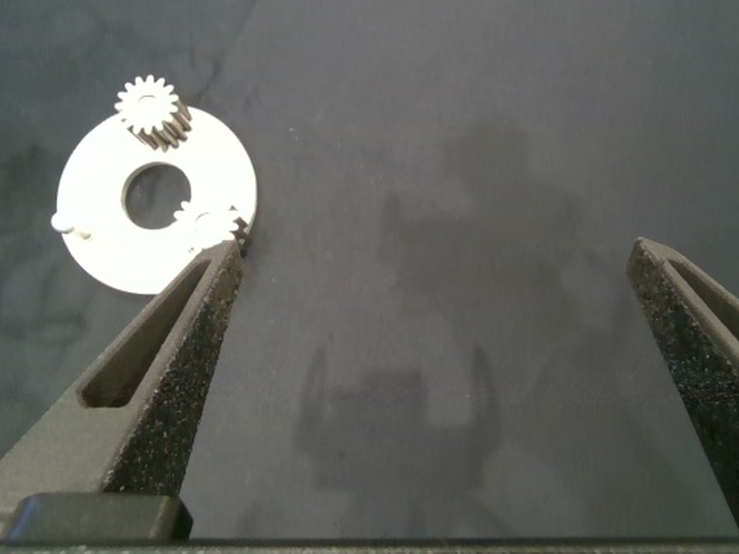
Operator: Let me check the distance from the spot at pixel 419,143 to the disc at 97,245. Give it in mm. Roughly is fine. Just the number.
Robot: 236
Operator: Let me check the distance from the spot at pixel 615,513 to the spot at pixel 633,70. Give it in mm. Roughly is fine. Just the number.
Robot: 314
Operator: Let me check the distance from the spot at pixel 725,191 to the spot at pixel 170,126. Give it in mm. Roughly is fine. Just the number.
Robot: 393
